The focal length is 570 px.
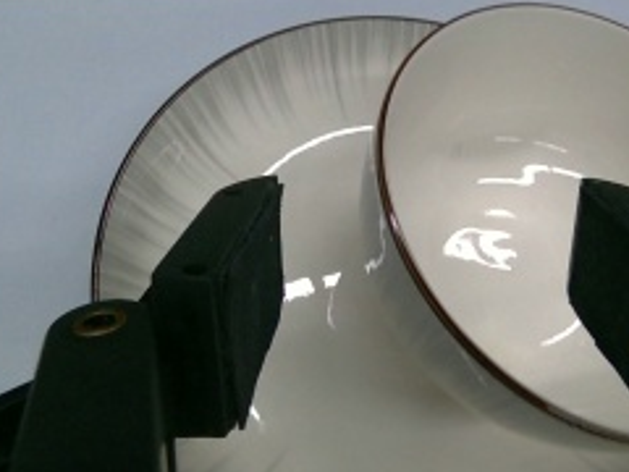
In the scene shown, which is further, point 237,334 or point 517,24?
point 517,24

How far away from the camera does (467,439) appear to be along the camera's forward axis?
162 millimetres

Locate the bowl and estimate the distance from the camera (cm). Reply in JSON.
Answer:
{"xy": [530, 124], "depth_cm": 17.0}

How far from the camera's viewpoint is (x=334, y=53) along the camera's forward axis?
0.199 metres

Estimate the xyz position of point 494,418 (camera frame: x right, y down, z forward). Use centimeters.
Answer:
(4.0, 4.1, 12.4)

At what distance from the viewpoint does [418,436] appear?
0.162 metres

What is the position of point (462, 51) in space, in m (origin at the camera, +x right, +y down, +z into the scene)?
(0.039, -0.049, 0.146)

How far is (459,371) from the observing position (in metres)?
0.113

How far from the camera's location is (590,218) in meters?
0.092

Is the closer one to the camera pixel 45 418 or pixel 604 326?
pixel 45 418

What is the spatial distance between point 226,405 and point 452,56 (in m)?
0.107

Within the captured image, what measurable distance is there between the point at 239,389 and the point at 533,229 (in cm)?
14.5

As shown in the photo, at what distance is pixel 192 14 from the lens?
0.765 ft

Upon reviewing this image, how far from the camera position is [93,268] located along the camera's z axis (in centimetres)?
14.8

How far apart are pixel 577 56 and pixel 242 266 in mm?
127

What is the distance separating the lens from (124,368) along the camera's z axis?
2.64 inches

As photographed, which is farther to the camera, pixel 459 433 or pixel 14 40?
pixel 14 40

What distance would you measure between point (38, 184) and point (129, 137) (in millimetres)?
32
